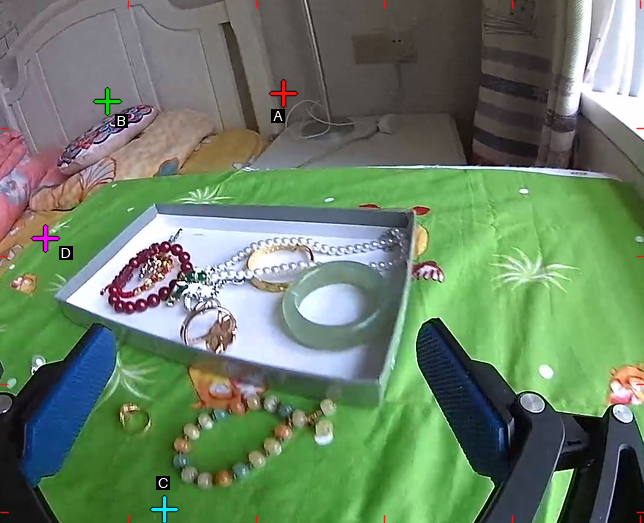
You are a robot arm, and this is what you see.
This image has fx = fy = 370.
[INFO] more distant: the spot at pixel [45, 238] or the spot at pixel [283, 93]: The spot at pixel [283, 93]
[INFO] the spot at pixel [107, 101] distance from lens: 118 centimetres
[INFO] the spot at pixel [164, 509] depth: 17 centimetres
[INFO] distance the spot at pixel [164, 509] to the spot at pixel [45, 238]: 47 centimetres
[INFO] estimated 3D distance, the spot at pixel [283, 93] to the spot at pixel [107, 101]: 74 centimetres
